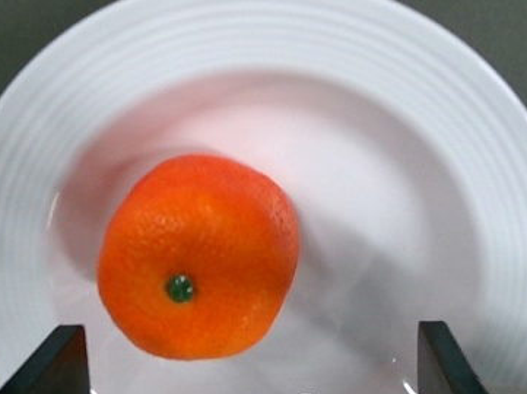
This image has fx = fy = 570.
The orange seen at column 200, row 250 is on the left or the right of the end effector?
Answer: left
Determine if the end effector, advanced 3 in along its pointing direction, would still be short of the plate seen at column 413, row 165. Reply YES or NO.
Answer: NO
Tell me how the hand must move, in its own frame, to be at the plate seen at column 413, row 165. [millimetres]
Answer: right: 54 mm, up: 52 mm, forward: 42 mm
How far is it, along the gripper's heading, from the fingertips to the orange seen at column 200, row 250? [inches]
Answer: 0.5 in
